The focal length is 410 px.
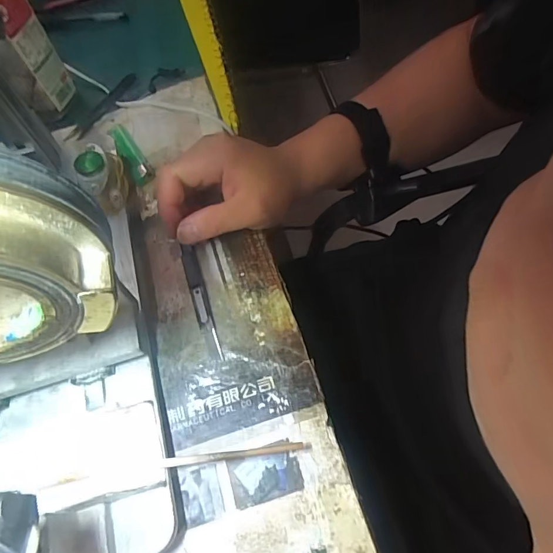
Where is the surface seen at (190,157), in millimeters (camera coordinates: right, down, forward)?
(-60, -83, 287)

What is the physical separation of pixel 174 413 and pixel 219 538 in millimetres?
82

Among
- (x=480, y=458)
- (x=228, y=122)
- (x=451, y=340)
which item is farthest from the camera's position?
(x=451, y=340)

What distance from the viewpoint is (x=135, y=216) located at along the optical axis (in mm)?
368

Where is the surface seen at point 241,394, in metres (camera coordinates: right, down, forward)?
(-0.025, 0.083, 0.290)

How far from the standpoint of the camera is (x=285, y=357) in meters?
0.299

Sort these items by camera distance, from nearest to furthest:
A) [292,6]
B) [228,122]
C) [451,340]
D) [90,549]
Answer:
[90,549] → [228,122] → [451,340] → [292,6]

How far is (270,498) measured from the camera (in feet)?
0.852

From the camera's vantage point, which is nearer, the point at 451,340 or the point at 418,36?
the point at 451,340

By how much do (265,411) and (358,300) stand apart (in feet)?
1.059

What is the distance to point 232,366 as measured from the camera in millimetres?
298

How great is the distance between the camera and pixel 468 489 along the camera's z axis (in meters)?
0.444

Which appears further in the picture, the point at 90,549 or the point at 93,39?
the point at 93,39

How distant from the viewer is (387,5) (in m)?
1.116

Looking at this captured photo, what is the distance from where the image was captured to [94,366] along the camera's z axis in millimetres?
273

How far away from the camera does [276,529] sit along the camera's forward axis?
253mm

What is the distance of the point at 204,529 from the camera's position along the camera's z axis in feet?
0.838

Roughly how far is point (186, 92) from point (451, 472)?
50.1cm

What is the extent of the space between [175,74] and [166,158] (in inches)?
4.18

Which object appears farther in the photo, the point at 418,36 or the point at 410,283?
the point at 418,36

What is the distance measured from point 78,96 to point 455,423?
57.3 cm

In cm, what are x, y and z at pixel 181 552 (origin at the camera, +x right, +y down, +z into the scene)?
(-5.8, 16.7, 25.0)

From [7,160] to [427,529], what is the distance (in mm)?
498
